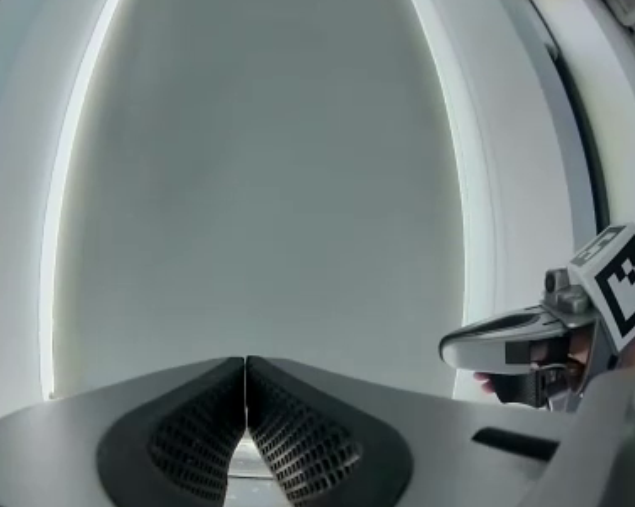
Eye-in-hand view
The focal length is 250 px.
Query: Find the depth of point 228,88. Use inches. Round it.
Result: 16 inches
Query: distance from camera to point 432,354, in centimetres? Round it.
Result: 49 centimetres
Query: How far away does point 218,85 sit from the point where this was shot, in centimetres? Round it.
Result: 40 centimetres
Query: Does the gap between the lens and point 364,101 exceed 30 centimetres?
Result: yes
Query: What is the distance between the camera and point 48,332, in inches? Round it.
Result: 12 inches
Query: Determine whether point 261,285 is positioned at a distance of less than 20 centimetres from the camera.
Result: no
